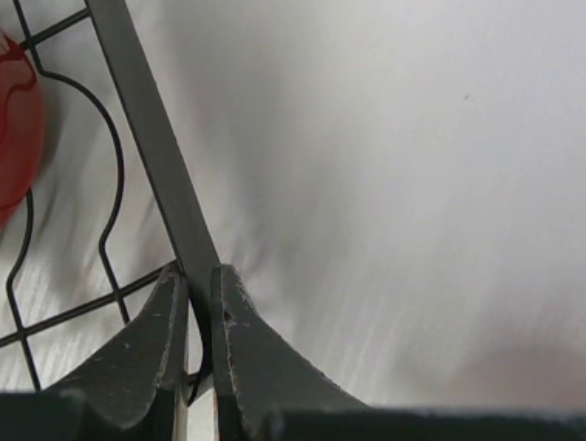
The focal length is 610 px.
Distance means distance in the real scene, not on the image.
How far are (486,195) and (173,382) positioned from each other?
0.453 feet

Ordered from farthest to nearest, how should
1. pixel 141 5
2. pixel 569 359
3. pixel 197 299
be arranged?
pixel 141 5 > pixel 569 359 > pixel 197 299

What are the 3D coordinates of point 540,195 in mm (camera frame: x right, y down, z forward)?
(74, -8, 193)

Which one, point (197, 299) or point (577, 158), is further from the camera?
point (577, 158)

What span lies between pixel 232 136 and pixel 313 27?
4.6 cm

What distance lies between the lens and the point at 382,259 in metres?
0.20

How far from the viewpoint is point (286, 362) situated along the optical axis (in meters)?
0.09

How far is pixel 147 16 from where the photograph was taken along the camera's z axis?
0.21 m

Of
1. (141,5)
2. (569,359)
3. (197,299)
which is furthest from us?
(141,5)

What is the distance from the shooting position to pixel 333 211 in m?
0.20

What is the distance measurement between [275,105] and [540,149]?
83 mm

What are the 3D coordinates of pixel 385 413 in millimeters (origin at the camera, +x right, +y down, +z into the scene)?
(5, 11, 36)

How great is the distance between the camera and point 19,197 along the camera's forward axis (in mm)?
189

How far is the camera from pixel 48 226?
211 mm

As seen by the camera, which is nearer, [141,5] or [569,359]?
[569,359]

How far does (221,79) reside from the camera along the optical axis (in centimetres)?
20.7

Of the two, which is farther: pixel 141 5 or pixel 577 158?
pixel 141 5

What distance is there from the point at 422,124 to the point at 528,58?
0.123 ft

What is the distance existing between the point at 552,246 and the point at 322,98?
0.275ft

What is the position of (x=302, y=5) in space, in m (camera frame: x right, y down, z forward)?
(0.003, -0.073, 0.205)

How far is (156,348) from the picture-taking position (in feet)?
0.30

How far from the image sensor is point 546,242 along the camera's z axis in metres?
0.19

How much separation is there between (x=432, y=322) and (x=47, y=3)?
0.583 feet
